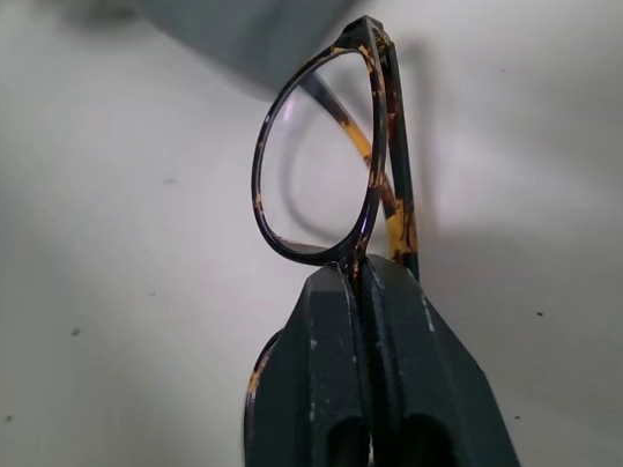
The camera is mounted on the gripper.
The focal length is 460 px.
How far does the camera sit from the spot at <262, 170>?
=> 14.6 centimeters
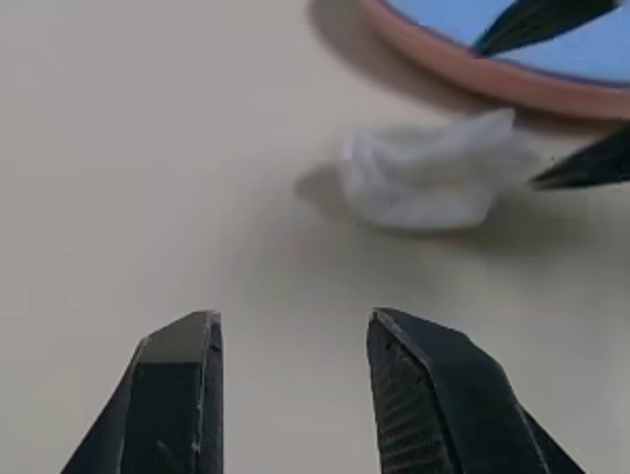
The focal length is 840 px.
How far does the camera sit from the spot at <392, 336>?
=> 9.0 centimeters
